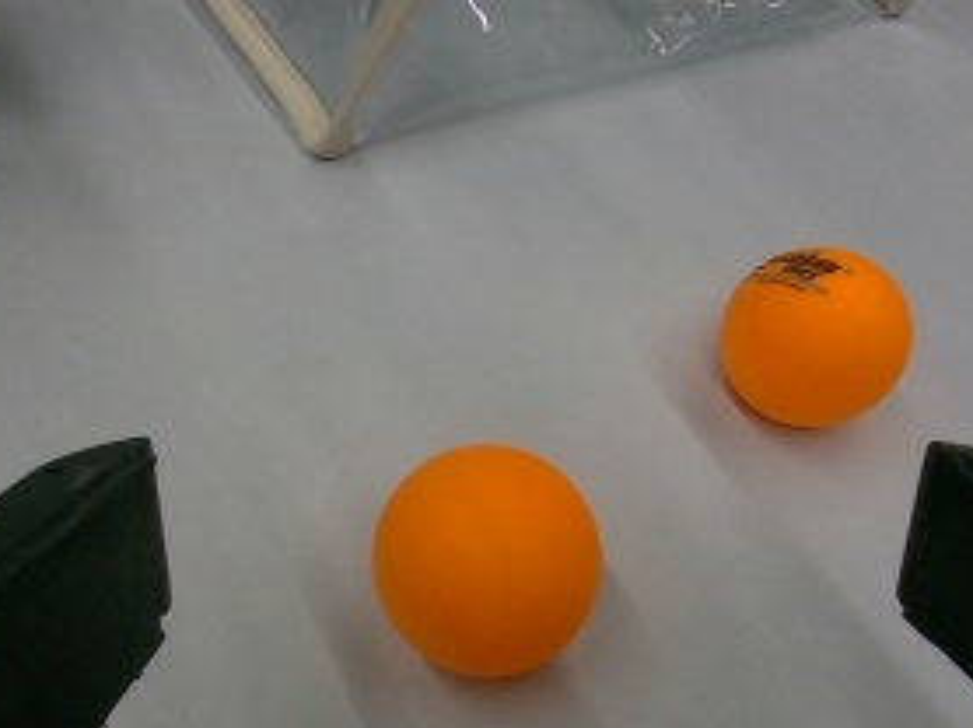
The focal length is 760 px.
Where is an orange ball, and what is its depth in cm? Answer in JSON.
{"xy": [488, 530], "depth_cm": 11.9}
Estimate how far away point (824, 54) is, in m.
0.278
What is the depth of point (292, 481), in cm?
16.1
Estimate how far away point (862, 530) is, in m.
0.165
